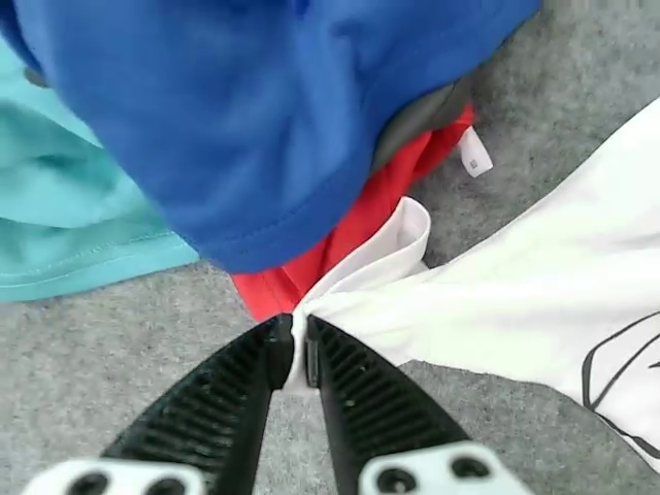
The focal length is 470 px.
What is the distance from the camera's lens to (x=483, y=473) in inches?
2.88

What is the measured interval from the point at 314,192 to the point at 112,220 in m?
0.107

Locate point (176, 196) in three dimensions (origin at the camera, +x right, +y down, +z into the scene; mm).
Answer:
(-35, -11, 115)

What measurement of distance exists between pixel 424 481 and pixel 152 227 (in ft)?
0.531

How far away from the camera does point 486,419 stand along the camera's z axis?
0.222 meters

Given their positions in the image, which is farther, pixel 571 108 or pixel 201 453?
pixel 571 108

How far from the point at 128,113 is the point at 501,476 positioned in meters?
0.097

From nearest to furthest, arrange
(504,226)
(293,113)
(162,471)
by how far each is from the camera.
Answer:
1. (162,471)
2. (293,113)
3. (504,226)

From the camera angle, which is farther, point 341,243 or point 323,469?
point 323,469

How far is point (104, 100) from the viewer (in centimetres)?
9.7

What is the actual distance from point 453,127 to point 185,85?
3.84 inches

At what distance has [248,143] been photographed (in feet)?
0.366

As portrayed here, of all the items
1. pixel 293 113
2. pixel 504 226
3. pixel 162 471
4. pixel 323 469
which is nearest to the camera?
pixel 162 471

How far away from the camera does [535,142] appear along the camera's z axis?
0.195 meters

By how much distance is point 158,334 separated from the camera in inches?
8.76

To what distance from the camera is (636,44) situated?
0.185 metres

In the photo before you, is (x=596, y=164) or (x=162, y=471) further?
(x=596, y=164)

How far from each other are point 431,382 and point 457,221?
7.5 cm

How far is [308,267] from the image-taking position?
174 millimetres

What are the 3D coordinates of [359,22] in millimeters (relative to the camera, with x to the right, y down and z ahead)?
(10, -52, 112)

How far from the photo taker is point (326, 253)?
0.180m

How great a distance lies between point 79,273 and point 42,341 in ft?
0.138

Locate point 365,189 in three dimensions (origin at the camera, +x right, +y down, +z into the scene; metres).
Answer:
(0.017, -0.019, 0.169)
